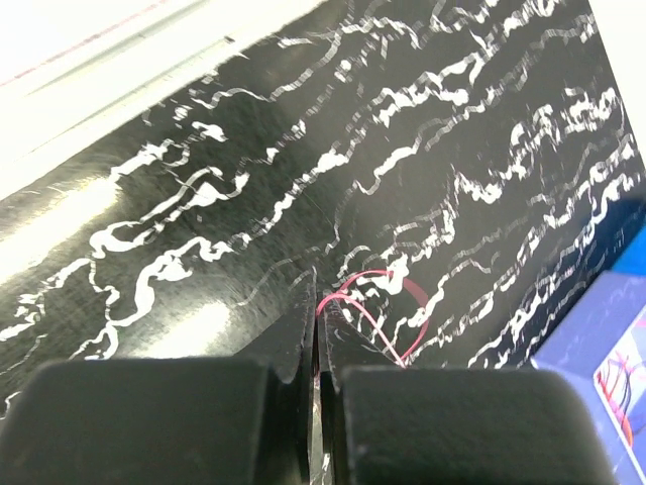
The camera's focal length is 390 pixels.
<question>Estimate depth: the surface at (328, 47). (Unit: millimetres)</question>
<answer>Approximately 333 millimetres.</answer>
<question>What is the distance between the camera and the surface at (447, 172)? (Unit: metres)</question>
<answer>Maybe 0.396 metres.</answer>
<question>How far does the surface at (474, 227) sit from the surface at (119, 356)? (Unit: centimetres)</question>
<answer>Approximately 35.0 centimetres.</answer>
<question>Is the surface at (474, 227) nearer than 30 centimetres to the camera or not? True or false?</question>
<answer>false</answer>
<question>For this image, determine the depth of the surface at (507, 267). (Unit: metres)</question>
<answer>Somewhere near 0.441 metres.</answer>
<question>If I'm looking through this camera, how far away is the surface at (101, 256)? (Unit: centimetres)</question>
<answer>Its depth is about 27.3 centimetres.</answer>
